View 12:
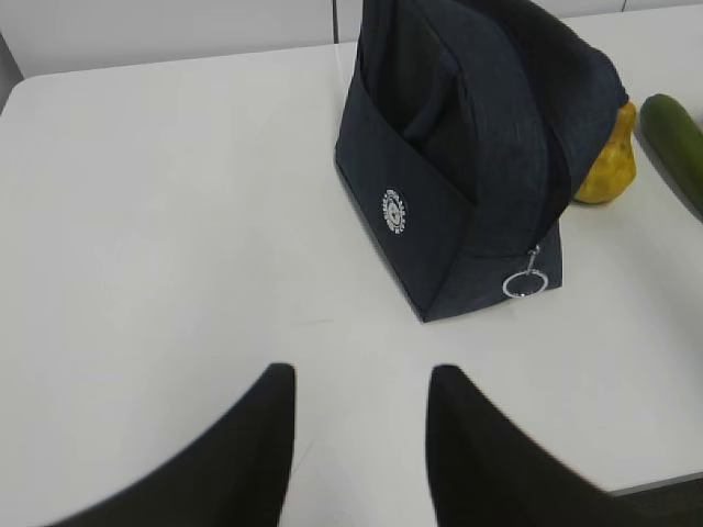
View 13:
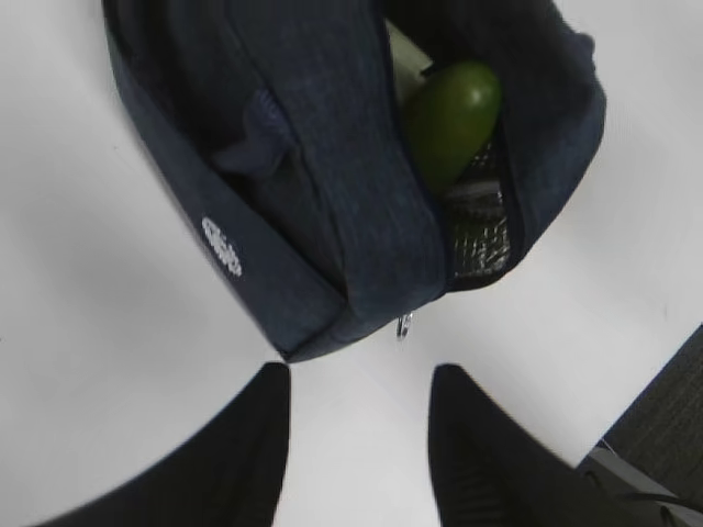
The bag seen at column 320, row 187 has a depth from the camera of 15.1 cm.
